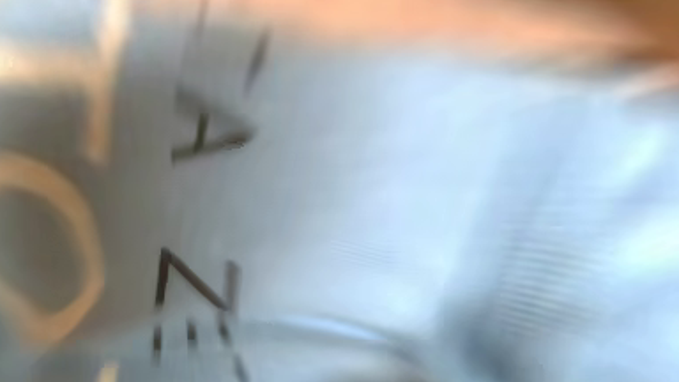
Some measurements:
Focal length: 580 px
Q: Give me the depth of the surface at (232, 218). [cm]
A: Roughly 26 cm
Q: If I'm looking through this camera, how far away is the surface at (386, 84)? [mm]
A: Roughly 280 mm
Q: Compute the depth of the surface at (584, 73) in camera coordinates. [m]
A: Roughly 0.29 m
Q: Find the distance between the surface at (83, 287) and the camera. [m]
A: Roughly 0.25 m
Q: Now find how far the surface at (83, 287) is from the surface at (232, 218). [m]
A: Roughly 0.07 m
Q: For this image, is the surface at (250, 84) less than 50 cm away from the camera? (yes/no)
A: Yes
